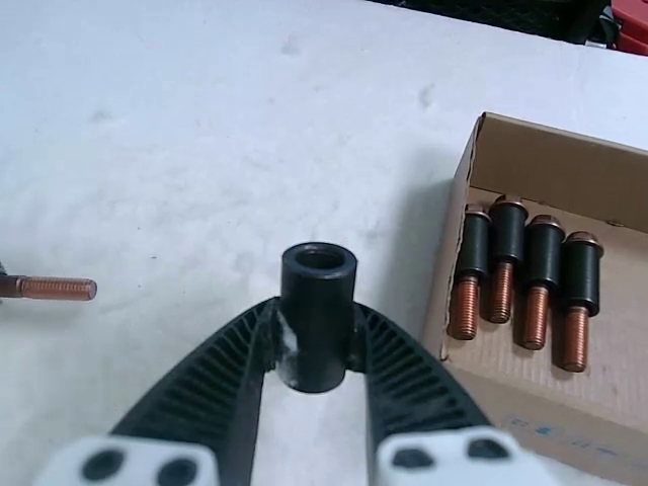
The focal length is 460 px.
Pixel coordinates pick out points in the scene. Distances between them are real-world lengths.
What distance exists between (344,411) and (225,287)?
0.082m

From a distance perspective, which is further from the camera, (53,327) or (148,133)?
(148,133)

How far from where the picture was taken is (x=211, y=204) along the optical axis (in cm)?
25.5

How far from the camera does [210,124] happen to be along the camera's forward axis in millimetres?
294

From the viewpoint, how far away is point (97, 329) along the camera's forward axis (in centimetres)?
20.7

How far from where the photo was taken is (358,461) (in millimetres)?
181

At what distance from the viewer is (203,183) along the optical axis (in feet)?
0.863

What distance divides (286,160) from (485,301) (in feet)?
0.464

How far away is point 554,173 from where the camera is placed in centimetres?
24.9

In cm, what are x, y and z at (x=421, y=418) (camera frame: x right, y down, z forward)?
(1.7, 3.3, 8.7)

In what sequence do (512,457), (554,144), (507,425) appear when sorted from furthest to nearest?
1. (554,144)
2. (507,425)
3. (512,457)

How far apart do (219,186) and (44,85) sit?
155mm

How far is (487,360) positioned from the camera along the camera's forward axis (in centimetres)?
20.9

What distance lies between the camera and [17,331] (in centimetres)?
20.4

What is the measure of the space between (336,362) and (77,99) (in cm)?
27.3

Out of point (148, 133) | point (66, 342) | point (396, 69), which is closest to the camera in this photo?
point (66, 342)

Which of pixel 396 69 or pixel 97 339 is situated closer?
pixel 97 339

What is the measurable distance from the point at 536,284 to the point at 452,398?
0.150 m

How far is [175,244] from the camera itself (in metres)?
0.237

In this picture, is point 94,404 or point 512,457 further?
point 94,404

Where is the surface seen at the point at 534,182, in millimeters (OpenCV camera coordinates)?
(112, -34, 257)

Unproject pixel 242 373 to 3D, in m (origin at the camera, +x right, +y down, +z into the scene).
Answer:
(-0.020, 0.029, 0.102)

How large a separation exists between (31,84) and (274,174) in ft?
0.605
